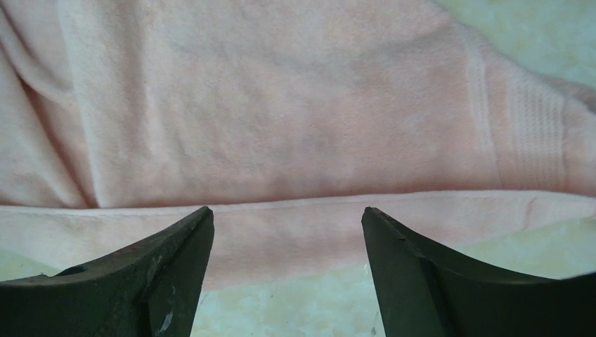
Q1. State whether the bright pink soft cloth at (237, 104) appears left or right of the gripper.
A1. left

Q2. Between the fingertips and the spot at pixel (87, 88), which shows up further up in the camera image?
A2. the spot at pixel (87, 88)

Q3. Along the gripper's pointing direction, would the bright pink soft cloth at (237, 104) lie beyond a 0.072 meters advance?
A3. yes

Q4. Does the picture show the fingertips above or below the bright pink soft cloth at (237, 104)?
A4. below

